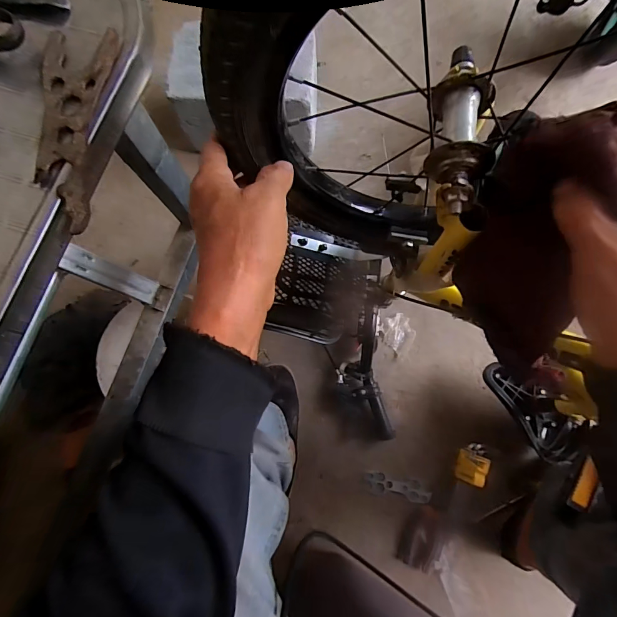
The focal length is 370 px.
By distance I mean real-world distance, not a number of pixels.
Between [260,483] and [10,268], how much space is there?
0.24 meters

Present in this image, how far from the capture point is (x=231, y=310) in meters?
0.21

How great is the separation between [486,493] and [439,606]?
0.690 feet

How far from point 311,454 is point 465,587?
348 mm

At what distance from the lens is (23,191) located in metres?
0.24

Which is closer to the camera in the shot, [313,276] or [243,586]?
[243,586]

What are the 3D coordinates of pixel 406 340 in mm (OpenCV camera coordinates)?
(201, 66, 752)

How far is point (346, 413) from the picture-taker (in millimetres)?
711

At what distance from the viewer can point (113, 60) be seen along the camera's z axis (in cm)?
25.1

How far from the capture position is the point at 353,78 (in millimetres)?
891

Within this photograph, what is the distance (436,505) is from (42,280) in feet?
2.38

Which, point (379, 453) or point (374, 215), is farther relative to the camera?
point (379, 453)

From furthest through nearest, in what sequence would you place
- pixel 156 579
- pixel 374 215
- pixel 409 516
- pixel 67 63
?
pixel 409 516
pixel 374 215
pixel 67 63
pixel 156 579

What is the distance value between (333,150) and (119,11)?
61.6 cm

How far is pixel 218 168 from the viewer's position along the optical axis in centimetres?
24.3

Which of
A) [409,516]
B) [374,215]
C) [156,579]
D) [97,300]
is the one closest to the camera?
[156,579]

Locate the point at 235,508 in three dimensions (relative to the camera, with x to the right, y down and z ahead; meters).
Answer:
(-0.045, 0.124, 0.228)

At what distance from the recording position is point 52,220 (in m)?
0.23

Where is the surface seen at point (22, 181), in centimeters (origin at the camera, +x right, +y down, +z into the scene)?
(-18.4, -8.2, 23.7)

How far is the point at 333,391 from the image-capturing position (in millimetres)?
714

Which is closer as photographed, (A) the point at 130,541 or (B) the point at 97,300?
(A) the point at 130,541

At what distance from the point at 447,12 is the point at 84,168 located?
1.05 metres

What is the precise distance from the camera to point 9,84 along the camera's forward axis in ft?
0.84
